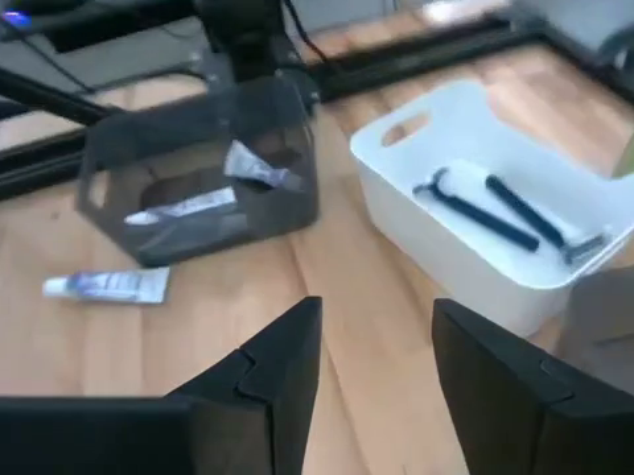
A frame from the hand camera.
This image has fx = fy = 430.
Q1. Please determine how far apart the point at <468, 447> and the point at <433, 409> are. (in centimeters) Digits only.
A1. 21.2

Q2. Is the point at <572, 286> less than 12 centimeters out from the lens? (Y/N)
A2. N

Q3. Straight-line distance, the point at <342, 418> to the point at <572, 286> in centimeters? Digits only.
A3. 16.6

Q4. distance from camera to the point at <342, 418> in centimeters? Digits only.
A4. 28.2

